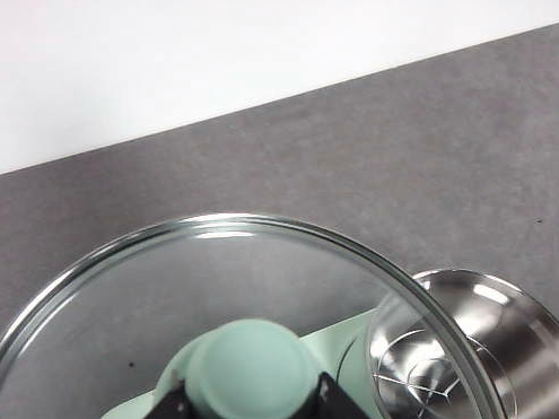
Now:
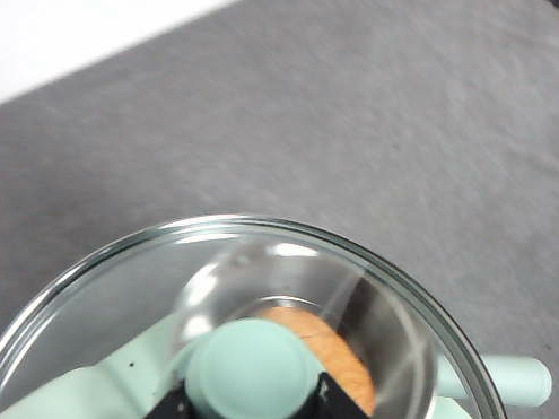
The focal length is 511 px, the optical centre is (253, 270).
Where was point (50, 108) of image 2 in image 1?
[240, 132]
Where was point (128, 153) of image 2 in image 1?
[301, 181]
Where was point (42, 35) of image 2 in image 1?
[251, 71]
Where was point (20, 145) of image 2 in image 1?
[214, 158]
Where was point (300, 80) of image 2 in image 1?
[458, 145]
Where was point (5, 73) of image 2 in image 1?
[213, 97]
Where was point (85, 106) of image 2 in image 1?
[269, 135]
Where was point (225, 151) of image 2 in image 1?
[384, 195]
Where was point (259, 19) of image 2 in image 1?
[425, 85]
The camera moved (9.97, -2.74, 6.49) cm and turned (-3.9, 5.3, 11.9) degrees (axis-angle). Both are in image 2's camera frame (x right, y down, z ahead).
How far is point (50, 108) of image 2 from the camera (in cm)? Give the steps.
Match in image 1: (240, 132)
Lens distortion: small
With the camera's turn undone = (240, 132) rotated by (3.9, -5.3, -11.9) degrees = (159, 104)
Parallax in x = 159 − 50 = 109 px
Pixels from centre = 159 − 253 = -94 px
Depth = (focal length × move right − pixels from centre × move ahead) / parallax = (511 × 9.97 − (-94) × 6.49) / 109 = (5094.67 − (-610.06)) / 109 = 5704.73 / 109 = 52.3 cm
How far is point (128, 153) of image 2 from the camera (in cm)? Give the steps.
Match in image 1: (301, 181)
Lens distortion: small
With the camera's turn undone = (301, 181) rotated by (3.9, -5.3, -11.9) degrees = (231, 142)
Parallax in x = 231 − 128 = 103 px
Pixels from centre = 231 − 253 = -22 px
Depth = (focal length × move right − pixels from centre × move ahead) / parallax = (511 × 9.97 − (-22) × 6.49) / 103 = (5094.67 − (-142.78)) / 103 = 5237.45 / 103 = 50.8 cm
